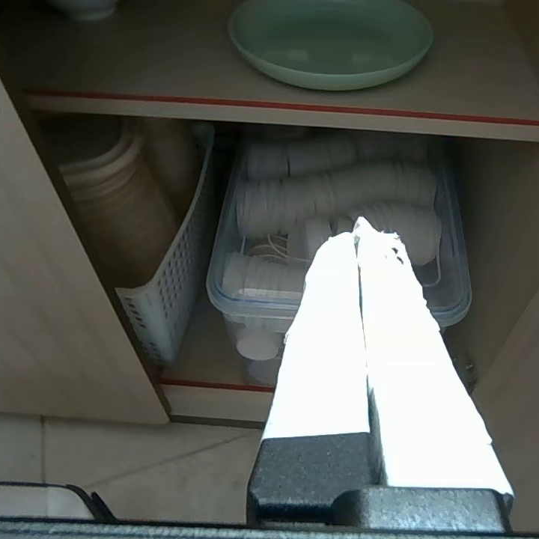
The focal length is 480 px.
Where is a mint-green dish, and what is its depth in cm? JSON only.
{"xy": [323, 43], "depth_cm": 51.2}
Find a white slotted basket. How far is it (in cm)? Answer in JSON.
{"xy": [156, 304], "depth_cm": 61.6}
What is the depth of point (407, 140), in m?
0.755
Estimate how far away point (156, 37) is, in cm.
49.8
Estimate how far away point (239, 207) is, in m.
0.646
